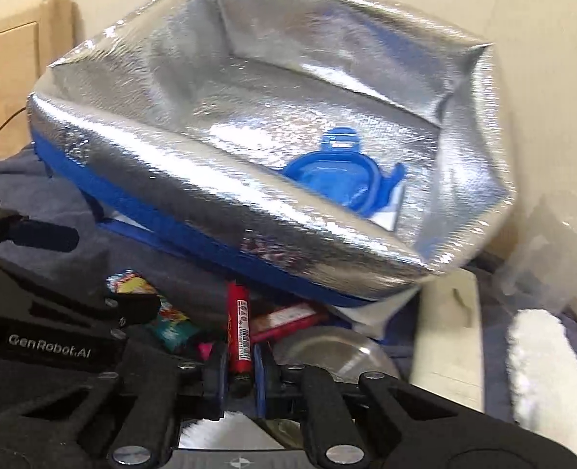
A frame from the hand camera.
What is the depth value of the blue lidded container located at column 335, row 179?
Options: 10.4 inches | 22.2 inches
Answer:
10.4 inches
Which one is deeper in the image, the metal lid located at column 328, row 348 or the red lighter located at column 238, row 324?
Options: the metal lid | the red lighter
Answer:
the metal lid
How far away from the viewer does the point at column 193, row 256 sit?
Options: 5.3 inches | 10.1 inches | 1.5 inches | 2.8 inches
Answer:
10.1 inches
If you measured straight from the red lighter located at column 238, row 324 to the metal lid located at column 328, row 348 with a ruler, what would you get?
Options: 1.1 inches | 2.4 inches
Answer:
2.4 inches
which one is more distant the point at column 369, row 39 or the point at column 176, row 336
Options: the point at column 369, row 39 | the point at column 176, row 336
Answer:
the point at column 369, row 39
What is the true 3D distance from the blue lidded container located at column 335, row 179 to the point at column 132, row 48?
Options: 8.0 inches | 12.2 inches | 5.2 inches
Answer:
8.0 inches
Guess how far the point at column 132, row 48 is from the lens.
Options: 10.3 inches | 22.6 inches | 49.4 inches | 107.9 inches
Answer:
10.3 inches
